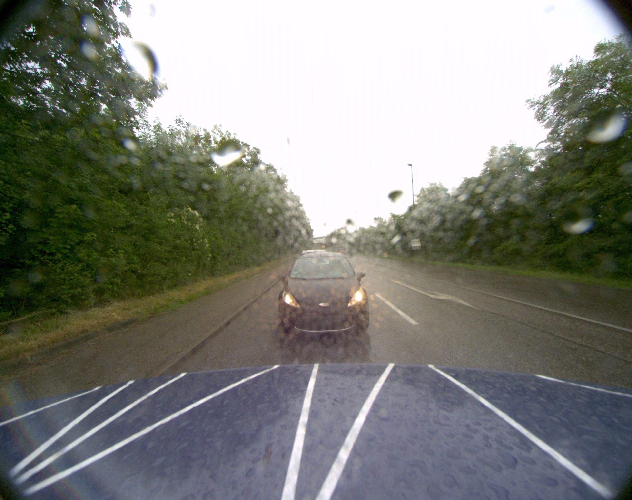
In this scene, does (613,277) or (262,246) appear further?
(262,246)

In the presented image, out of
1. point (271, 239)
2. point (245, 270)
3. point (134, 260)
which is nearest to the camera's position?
point (134, 260)

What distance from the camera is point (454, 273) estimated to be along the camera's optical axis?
12.8 meters

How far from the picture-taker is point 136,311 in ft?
19.5

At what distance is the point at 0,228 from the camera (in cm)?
387

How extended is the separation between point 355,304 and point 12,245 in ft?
21.1

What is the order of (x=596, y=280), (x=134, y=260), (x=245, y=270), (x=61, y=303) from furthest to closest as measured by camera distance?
1. (x=245, y=270)
2. (x=596, y=280)
3. (x=134, y=260)
4. (x=61, y=303)

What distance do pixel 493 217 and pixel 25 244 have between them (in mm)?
19634

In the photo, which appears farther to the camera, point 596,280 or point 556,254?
point 556,254

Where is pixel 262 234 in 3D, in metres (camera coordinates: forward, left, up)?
(24.28, 6.00, 1.98)

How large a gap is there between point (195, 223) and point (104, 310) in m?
4.92

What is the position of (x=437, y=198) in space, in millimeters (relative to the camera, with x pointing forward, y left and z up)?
(18903, -10231, 4614)

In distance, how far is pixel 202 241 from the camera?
1017 centimetres

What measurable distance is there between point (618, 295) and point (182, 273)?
46.7 ft

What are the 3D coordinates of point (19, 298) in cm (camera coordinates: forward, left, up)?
(467, 625, -96)

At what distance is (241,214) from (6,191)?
51.0 feet

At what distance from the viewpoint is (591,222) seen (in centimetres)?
831

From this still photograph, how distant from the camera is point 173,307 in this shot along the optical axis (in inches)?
268

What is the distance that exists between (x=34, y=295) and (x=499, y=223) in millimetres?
19978

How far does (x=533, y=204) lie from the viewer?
36.5 feet

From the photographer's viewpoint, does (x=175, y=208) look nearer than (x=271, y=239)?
Yes

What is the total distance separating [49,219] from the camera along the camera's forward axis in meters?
4.52

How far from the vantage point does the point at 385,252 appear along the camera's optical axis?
36.0 metres
